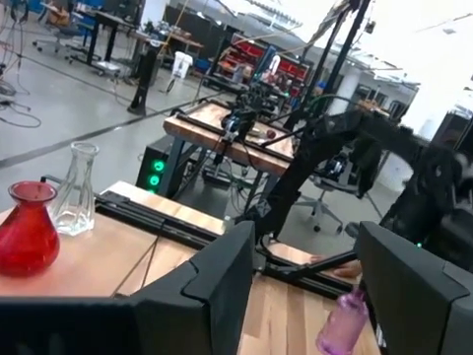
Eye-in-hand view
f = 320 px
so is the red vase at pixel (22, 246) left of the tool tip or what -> Yep.
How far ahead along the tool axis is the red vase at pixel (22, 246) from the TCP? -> 0.208 metres.
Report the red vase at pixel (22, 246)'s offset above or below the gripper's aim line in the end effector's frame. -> 0.134 metres down.
